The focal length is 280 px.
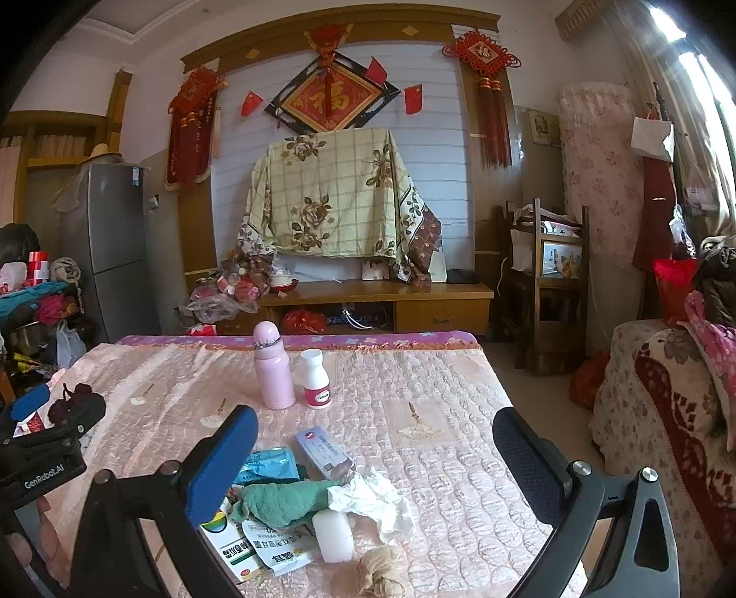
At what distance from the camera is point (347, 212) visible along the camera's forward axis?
154.6 centimetres

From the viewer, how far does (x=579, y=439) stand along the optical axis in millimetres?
836

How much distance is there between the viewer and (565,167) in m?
1.222

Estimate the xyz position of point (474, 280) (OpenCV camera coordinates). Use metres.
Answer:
(0.630, -0.267, 1.669)

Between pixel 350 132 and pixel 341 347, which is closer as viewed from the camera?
pixel 341 347

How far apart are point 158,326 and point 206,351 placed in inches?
58.16

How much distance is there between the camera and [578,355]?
49.57 inches

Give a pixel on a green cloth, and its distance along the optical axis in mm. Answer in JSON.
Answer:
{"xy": [285, 502], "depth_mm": 243}

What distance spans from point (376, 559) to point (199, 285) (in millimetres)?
1821

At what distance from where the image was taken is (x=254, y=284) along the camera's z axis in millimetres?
1540

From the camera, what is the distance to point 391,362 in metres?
0.678

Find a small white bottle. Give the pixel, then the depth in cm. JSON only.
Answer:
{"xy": [334, 536], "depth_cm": 22.5}

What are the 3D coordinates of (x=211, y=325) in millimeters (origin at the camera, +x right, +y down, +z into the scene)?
(-942, 10, 1464)

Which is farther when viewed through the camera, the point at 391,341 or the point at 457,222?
the point at 457,222

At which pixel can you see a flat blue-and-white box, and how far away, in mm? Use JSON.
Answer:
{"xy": [324, 453], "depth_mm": 376}

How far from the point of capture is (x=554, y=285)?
1248 mm

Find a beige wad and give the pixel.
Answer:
(377, 571)

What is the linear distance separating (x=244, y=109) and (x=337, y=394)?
1982mm

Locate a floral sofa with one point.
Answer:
[667, 414]

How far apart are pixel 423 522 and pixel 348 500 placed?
103 millimetres

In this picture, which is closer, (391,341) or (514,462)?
(514,462)

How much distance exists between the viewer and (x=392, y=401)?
52.9cm
